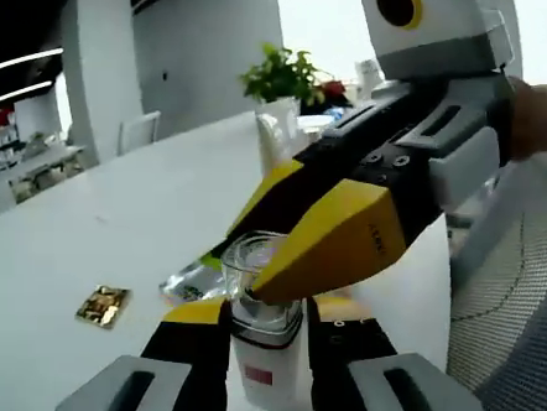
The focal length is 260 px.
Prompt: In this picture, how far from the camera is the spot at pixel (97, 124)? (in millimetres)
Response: 2087 mm

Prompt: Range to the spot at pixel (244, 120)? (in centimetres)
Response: 138.3 cm

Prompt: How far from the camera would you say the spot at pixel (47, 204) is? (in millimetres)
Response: 573 mm

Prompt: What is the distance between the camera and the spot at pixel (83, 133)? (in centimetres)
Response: 215.0 cm

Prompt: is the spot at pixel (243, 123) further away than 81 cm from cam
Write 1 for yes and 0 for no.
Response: 1

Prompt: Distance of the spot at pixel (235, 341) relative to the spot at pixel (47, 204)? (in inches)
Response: 32.1 in

